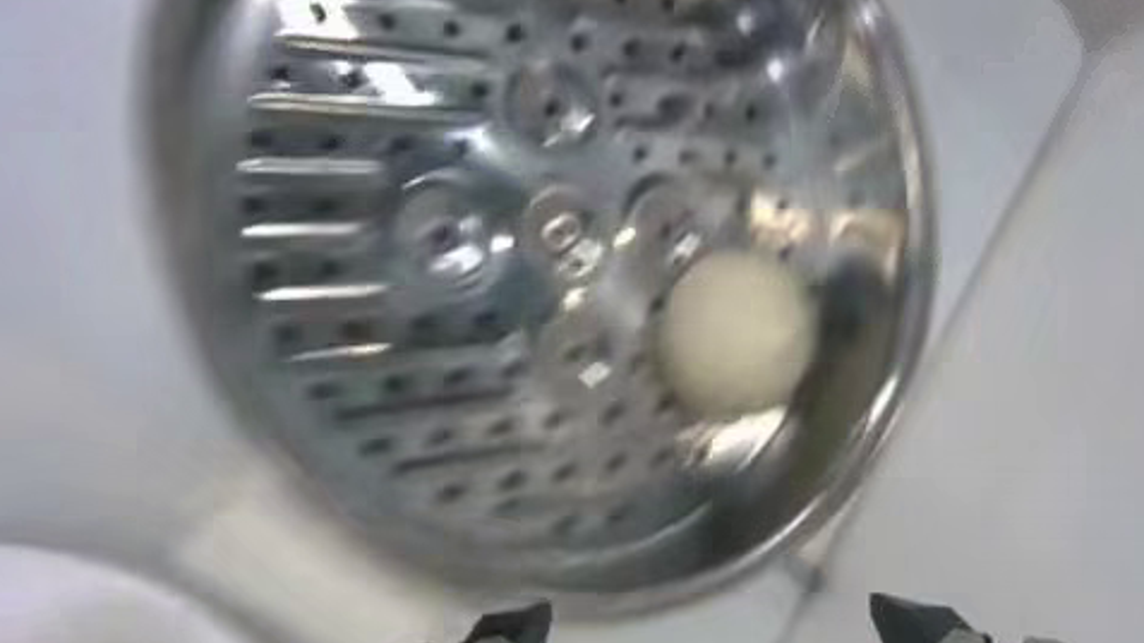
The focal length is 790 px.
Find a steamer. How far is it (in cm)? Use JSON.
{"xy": [389, 267], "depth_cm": 30.3}
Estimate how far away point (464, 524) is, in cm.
32.4
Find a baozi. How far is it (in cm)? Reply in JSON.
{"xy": [739, 322], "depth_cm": 33.8}
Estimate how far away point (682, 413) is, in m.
0.369
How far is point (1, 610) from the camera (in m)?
0.352
